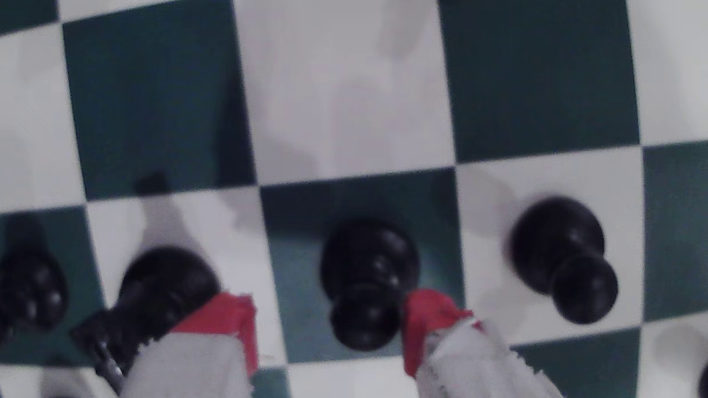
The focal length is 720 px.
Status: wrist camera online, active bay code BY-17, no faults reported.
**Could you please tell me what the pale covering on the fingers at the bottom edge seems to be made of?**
It seems to be made of a cloth-like tape or fabric.

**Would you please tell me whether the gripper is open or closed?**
The gripper is open, with a wide gap between its fingers.

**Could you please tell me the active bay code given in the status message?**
The active bay code is BY-17.

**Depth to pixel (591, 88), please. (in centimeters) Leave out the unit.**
12.3

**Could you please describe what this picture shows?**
The picture shows a close view from above of black chess pieces on a green and white board, with two red-tipped gripper fingers at the bottom edge.

